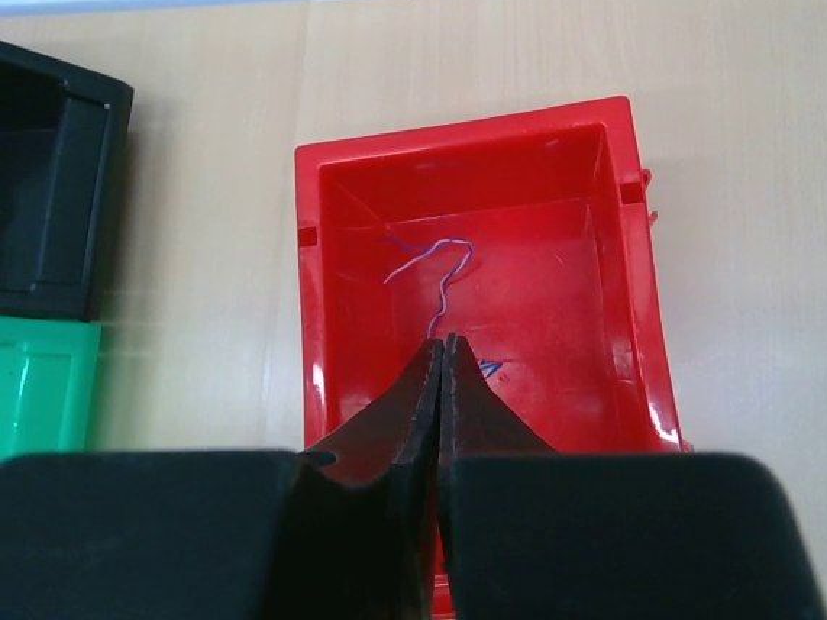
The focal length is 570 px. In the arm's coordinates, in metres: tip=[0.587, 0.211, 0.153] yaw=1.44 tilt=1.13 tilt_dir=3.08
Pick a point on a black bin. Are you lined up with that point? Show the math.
Black bin: at (65, 112)
Where the gripper would land if lowered straight down: (495, 381)
Error right in the picture ≈ -0.195 m
Error up in the picture ≈ 0.125 m
Picture right, in the arm's axes = (cos(yaw), sin(yaw)) = (cos(1.44), sin(1.44)) = (0.130, 0.991)
Picture up, in the arm's axes = (-sin(yaw), cos(yaw)) = (-0.991, 0.130)
Move = error right * picture right + error up * picture up = -0.195 * (0.130, 0.991) + 0.125 * (-0.991, 0.130) = (-0.149, -0.177) m
Target = tip + move = (0.587, 0.211) + (-0.149, -0.177) = (0.438, 0.034) m
Length of the move = sqrt((-0.149)^2 + (-0.177)^2) = 0.231 m
Lined up (within 0.02 m)? 0.231 >= 0.02, so no
